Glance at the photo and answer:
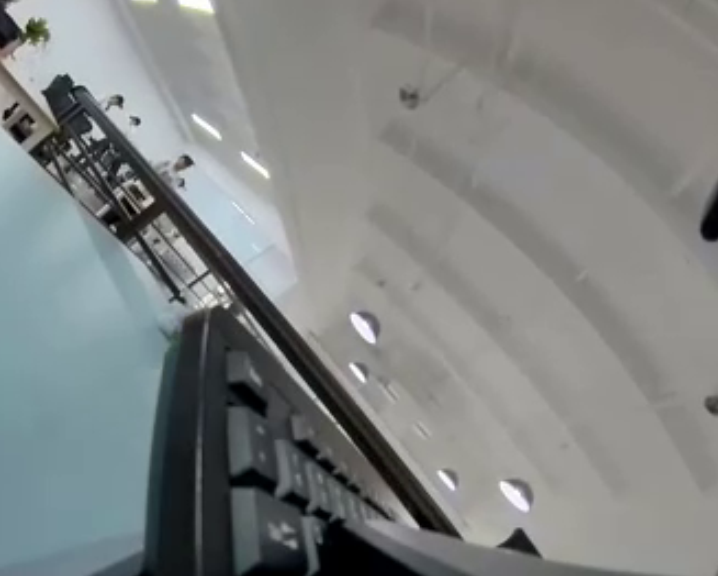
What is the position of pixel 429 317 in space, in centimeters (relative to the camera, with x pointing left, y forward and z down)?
(-108.1, 520.2, 43.5)

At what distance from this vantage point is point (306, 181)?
4226 mm

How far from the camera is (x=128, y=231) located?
3.961ft

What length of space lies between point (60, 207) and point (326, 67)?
3.34 meters

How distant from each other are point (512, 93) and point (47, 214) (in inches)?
124.03

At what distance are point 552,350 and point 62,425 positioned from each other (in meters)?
4.32

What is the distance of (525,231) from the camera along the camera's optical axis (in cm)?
337.9

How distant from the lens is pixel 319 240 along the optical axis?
5.29 m

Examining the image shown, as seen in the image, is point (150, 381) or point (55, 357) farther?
point (150, 381)

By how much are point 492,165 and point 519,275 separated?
3.926 feet

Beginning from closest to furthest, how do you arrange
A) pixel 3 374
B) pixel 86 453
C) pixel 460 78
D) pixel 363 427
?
pixel 3 374 < pixel 86 453 < pixel 363 427 < pixel 460 78

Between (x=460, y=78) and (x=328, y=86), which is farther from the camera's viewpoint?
(x=328, y=86)

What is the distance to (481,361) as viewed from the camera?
4679 millimetres

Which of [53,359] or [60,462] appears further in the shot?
[53,359]

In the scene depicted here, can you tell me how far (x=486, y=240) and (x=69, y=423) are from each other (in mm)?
4080

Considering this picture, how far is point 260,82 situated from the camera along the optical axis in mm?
2868

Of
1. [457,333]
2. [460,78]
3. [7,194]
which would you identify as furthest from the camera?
[457,333]

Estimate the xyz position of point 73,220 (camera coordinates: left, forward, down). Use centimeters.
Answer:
(57.8, 54.3, -17.5)

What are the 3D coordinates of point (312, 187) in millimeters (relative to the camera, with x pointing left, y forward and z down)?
(567, 4388, -1322)

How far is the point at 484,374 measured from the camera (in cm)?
473.0

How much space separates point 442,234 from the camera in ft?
14.18

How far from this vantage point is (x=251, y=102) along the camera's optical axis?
297.4cm

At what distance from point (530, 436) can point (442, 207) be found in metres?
3.31
